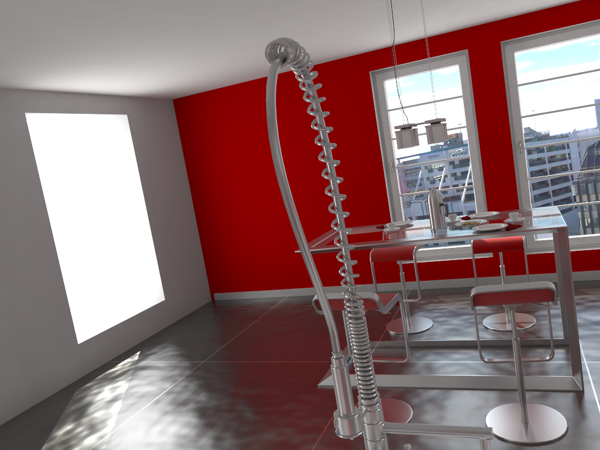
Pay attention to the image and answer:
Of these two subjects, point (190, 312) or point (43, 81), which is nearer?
point (43, 81)

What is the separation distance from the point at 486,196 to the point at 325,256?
1.90m

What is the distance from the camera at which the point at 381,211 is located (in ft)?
18.8

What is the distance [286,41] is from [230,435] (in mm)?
3014

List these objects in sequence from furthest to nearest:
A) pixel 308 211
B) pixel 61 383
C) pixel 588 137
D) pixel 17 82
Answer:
pixel 308 211
pixel 588 137
pixel 61 383
pixel 17 82

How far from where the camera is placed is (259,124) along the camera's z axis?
6.08 meters

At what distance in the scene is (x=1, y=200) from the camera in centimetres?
419

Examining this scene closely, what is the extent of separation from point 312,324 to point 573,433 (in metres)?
2.75

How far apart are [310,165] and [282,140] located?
1.49ft

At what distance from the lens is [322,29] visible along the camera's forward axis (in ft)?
13.6

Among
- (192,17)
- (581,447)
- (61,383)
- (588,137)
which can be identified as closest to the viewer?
(581,447)

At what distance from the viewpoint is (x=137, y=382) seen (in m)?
4.38

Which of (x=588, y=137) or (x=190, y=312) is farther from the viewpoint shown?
(x=190, y=312)

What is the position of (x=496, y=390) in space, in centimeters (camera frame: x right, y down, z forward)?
(123, 104, 325)

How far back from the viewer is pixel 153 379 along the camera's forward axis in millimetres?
4396

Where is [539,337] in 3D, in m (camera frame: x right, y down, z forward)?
(1.81, 0.85, 3.92)

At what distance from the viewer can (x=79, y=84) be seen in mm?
4647

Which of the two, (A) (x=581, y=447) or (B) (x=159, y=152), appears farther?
(B) (x=159, y=152)

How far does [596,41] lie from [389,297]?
3.52 metres

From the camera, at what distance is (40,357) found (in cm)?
437

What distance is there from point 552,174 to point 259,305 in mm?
3450

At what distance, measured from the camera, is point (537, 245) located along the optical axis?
208 inches

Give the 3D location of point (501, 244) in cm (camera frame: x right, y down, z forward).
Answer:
(158, 15, 408)
